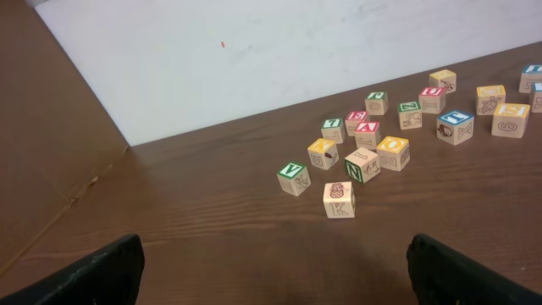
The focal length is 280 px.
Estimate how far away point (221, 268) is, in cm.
30.5
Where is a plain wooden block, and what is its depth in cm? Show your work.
Pixel: (340, 197)
Edges: (337, 182), (340, 217)
Size in pixels = √((340 − 337)² + (217 − 182)²) = 35 px
Physical size ≈ 4.0 cm
Depth = focal length × physical size / size in pixels = 280 × 4.0 / 35 = 32.0 cm
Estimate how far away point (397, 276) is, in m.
0.238
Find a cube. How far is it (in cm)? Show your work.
Pixel: (456, 122)
Edges: (453, 144), (455, 110)
Size in pixels = √((455 − 453)² + (144 − 110)²) = 34 px
Physical size ≈ 4.4 cm
Depth = focal length × physical size / size in pixels = 280 × 4.4 / 34 = 36.2 cm
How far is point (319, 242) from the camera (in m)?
0.293
